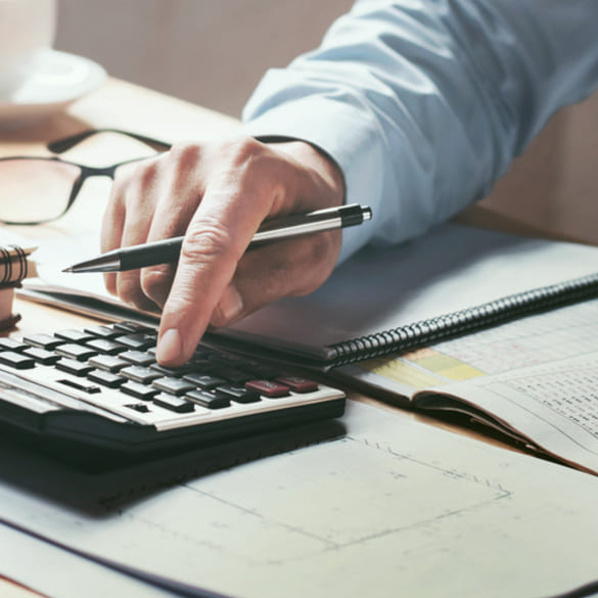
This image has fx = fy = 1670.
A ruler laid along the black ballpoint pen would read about 13 cm.
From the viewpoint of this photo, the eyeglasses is 91 cm away.
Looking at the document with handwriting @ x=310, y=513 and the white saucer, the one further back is the white saucer.
